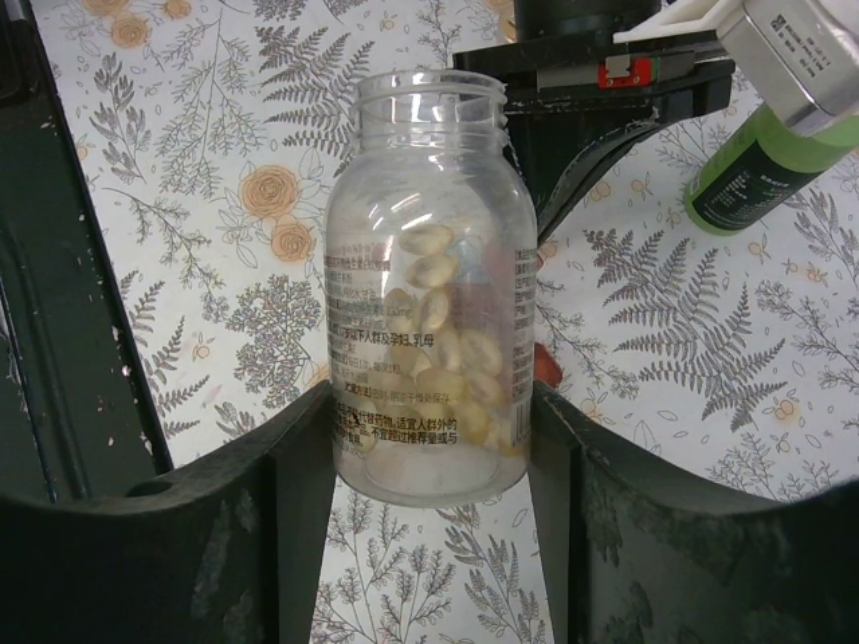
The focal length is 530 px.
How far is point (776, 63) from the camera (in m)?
0.146
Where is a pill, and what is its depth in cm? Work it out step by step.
Location: (431, 238)
Endpoints: (399, 239), (452, 239)
Span in pixels = 452 - 399 = 53 px
True span ≈ 1.1 cm
Depth = focal length * true span / span in pixels = 530 * 1.1 / 53 = 11.0 cm
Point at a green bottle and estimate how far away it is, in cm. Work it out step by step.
Location: (765, 164)
Endpoints: (743, 124), (794, 194)
Span in pixels = sqrt((794 - 743)^2 + (194 - 124)^2) = 87 px
True span ≈ 5.0 cm
Depth = focal length * true span / span in pixels = 530 * 5.0 / 87 = 30.5 cm
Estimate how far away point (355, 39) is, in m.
0.390
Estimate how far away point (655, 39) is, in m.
0.164
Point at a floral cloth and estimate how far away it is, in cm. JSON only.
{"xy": [705, 345], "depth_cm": 33.5}
